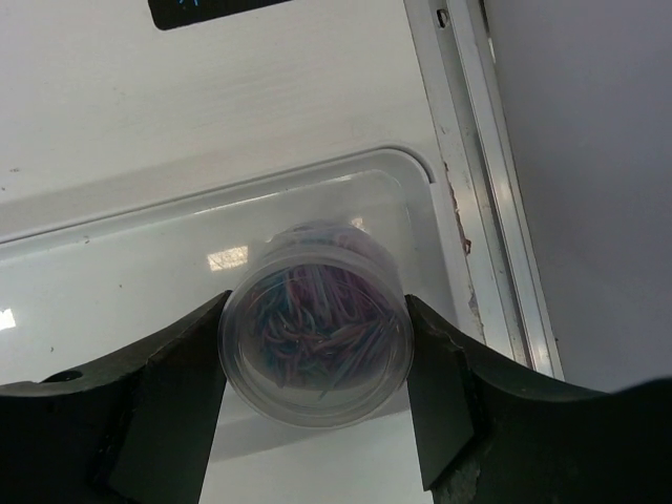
Ranking the spot at pixel (297, 268) and the spot at pixel (404, 411) by depth, the farther comes out as the spot at pixel (404, 411).
Between the spot at pixel (589, 32) and the spot at pixel (198, 334), the object deeper in the scene is the spot at pixel (589, 32).
Relative to the camera, the metal rail at (473, 158) sits at a depth of 21.5 cm.
Looking through the camera, the white tray at (116, 305) is about 18.8 cm away.
The spot at pixel (561, 480) is at a depth of 5.2 cm.
